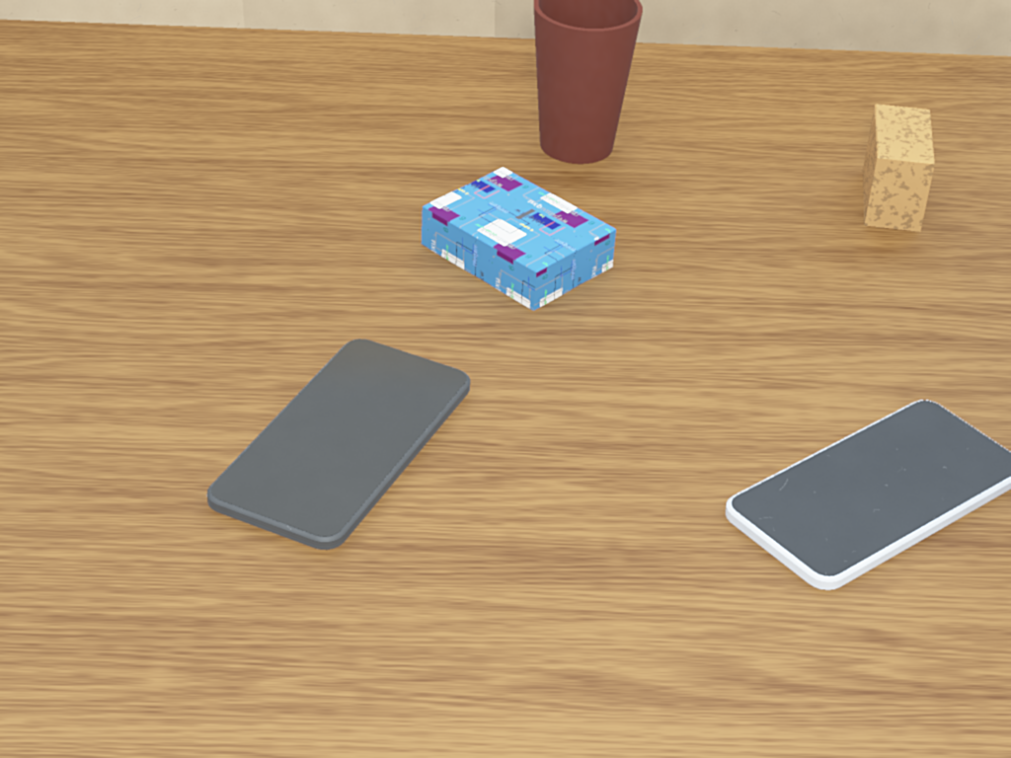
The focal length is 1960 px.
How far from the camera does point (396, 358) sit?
3.433 feet

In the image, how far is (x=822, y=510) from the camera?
96.4cm

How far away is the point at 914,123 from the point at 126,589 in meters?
0.573

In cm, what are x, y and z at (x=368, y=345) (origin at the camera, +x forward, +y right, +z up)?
(105.4, -7.3, 1.8)

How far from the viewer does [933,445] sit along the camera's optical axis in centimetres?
101.0

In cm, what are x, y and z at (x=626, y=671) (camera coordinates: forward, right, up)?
(88.1, 5.4, -13.1)

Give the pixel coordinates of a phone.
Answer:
(339, 444)

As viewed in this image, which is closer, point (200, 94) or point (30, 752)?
point (30, 752)

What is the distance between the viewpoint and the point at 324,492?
3.135ft

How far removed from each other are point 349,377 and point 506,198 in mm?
175

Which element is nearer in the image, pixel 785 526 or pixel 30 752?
pixel 30 752

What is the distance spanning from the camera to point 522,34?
4.704 feet

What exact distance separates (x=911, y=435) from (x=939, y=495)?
0.158 feet

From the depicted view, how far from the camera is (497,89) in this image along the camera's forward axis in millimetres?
1306

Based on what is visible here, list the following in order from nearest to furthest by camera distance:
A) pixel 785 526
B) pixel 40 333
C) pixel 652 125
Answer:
pixel 785 526 → pixel 40 333 → pixel 652 125

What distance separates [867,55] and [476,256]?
40.2 cm

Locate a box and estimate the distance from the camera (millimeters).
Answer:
(897,168), 1165 millimeters

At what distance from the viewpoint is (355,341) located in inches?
41.60

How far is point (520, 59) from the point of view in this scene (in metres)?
1.342
